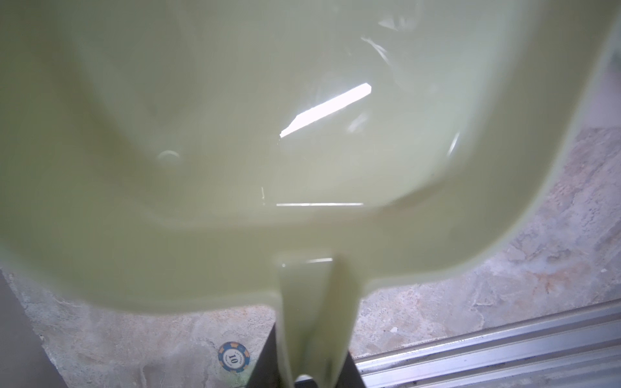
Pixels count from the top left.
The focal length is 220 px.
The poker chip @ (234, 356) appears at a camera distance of 0.270 metres.
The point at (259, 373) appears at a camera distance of 0.062 metres.
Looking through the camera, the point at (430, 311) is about 0.246 metres away.
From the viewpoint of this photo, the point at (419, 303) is 0.245 metres away.
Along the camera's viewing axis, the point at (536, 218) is 0.220 metres out.
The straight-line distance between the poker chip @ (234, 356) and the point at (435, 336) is 0.242 metres.
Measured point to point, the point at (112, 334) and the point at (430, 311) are 0.390 metres apart.
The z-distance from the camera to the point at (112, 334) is 0.274 metres.
